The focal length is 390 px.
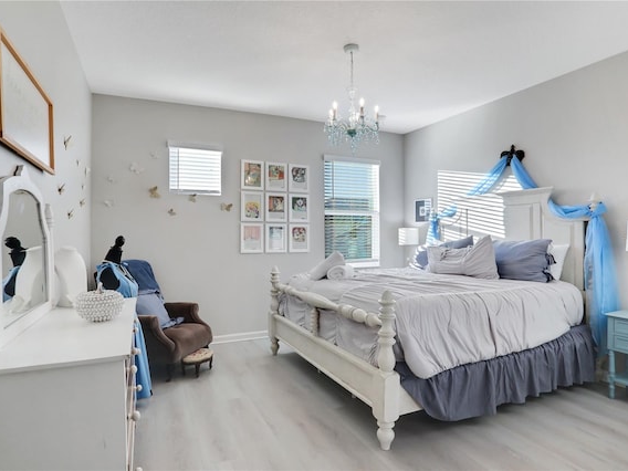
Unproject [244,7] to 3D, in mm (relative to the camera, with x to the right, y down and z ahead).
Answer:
(-442, -1456, 2467)

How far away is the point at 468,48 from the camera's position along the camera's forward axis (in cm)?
306

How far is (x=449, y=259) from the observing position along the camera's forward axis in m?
3.84

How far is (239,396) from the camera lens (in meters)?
2.97

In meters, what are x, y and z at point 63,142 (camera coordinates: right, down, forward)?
(-1.60, -0.60, 2.45)

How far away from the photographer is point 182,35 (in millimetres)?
2823

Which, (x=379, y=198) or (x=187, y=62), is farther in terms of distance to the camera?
(x=379, y=198)

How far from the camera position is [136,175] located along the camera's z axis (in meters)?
4.14

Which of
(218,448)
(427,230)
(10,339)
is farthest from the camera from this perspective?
(427,230)

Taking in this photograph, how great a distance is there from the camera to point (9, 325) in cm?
132

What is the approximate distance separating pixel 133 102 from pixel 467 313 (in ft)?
12.7

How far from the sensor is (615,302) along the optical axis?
321cm

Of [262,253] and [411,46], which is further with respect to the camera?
[262,253]

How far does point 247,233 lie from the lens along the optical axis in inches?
182

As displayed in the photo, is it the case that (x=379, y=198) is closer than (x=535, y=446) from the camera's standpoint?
No

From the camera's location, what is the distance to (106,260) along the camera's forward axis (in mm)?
3281

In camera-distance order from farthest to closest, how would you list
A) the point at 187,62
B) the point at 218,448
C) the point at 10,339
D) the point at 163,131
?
the point at 163,131
the point at 187,62
the point at 218,448
the point at 10,339

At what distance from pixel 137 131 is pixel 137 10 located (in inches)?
72.3

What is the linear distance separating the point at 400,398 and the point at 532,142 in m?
3.00

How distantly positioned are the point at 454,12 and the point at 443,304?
6.24ft

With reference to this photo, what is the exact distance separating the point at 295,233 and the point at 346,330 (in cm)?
238

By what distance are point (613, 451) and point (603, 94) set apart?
2764 millimetres

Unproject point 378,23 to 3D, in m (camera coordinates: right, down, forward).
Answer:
(0.44, -1.45, 2.67)
